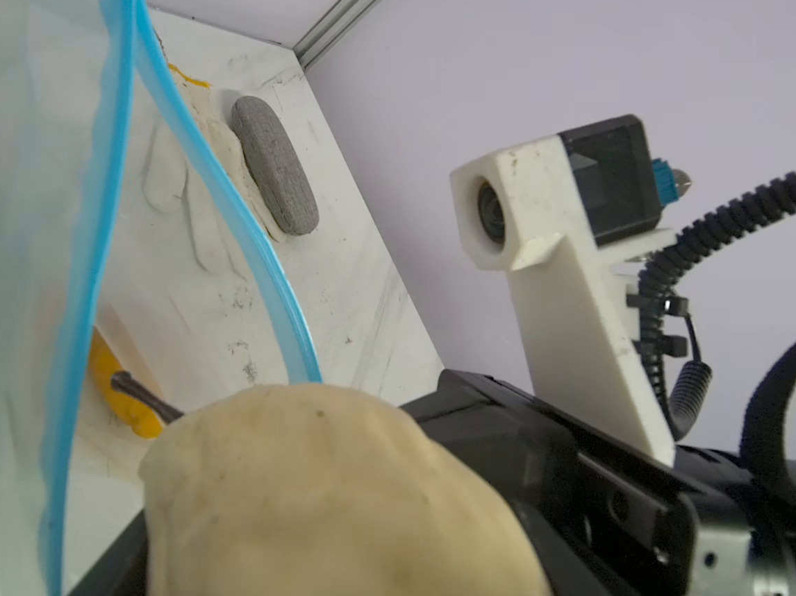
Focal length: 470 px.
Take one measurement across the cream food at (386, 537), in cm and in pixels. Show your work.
Actual size ~ 5.8 cm
Edges: (148, 537), (526, 537)
Size in the image = 526 - 148 = 378 px
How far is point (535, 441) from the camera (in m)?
0.120
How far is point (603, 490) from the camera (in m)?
0.117
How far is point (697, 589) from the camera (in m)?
0.096
